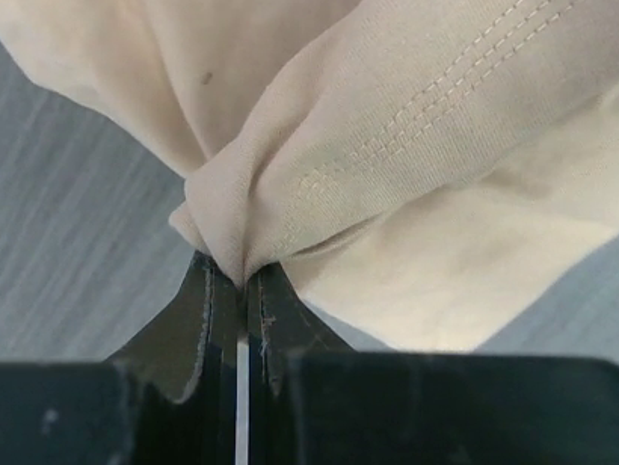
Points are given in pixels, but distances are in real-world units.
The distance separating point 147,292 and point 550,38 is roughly 0.17 metres.
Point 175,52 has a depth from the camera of 0.19 metres.
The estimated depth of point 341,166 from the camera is 0.14 metres.
